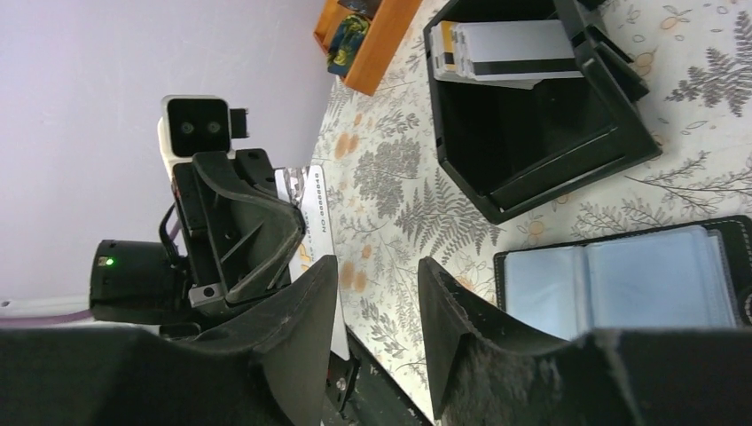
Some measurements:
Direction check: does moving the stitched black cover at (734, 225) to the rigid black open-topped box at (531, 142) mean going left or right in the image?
left
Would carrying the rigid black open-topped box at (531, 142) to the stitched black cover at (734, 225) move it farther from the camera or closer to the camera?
closer
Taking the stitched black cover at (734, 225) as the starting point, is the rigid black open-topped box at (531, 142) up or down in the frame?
up
